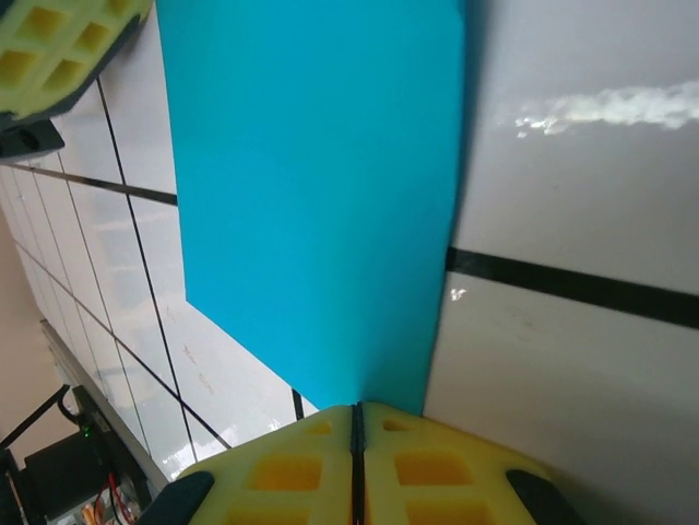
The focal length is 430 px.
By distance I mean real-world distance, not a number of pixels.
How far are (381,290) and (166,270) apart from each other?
113 millimetres

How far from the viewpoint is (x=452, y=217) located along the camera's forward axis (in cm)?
6.4

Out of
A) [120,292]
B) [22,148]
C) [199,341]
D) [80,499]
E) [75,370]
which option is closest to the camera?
[22,148]

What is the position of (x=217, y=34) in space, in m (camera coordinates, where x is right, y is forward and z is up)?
(-0.028, 0.091, 0.050)

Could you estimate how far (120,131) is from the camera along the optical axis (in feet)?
0.503

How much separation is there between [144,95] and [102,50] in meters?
0.024

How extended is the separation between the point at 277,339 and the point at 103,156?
122mm

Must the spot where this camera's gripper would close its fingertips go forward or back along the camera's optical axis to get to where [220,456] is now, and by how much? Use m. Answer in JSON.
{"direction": "back", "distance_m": 0.024}

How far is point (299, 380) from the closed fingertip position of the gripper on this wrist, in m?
0.024

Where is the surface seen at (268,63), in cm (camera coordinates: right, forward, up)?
(-1.6, 8.3, 3.9)

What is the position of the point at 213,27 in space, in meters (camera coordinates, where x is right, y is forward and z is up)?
(-0.029, 0.092, 0.051)

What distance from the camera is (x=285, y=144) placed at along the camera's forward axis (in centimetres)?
8.7

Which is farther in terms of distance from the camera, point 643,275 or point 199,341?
point 199,341

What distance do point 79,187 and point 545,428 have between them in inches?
9.51

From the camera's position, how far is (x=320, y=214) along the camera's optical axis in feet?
0.279

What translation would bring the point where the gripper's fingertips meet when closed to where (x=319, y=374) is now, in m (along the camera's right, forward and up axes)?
(-0.009, 0.010, 0.009)

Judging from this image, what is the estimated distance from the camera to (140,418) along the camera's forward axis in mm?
291

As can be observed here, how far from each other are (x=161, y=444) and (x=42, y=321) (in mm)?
478

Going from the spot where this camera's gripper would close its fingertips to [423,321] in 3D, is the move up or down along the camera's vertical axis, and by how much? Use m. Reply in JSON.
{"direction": "up", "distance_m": 0.025}

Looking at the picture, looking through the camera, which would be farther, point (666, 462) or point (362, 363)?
point (362, 363)

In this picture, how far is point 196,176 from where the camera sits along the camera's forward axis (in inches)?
4.70

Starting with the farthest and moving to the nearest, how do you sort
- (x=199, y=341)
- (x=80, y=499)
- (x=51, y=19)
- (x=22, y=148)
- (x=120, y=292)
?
(x=80, y=499), (x=120, y=292), (x=199, y=341), (x=22, y=148), (x=51, y=19)

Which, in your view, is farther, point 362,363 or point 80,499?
point 80,499

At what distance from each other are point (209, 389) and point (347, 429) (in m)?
0.108

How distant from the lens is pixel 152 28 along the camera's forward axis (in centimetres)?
11.3

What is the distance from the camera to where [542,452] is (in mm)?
65

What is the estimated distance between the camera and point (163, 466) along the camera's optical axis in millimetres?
286
